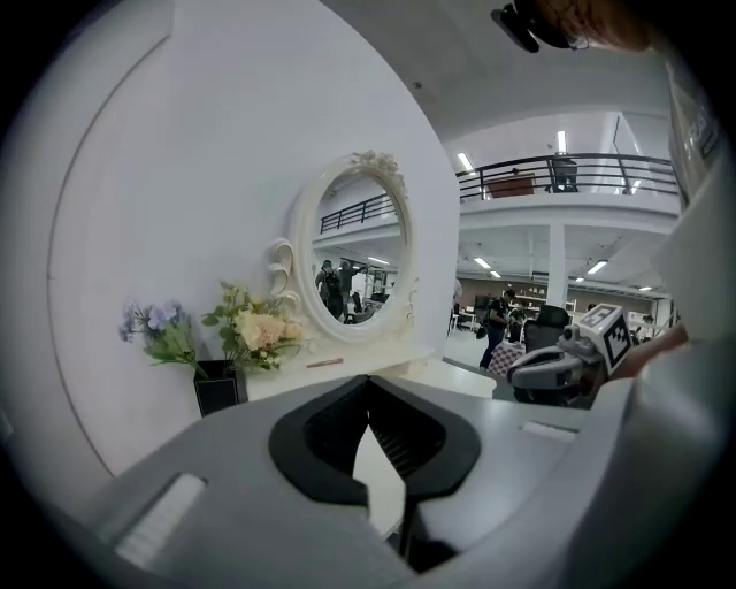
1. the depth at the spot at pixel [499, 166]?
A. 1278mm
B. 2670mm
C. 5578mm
B
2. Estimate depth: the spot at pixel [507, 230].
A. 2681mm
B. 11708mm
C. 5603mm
A
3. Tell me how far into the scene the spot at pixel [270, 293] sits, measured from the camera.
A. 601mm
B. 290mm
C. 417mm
C
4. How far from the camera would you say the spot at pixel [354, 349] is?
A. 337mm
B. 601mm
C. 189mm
B
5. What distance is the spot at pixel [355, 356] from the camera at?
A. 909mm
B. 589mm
B
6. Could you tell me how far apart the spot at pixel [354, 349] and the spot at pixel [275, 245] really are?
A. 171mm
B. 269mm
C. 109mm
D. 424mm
D
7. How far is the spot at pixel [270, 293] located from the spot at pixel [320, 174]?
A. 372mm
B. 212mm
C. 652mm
A
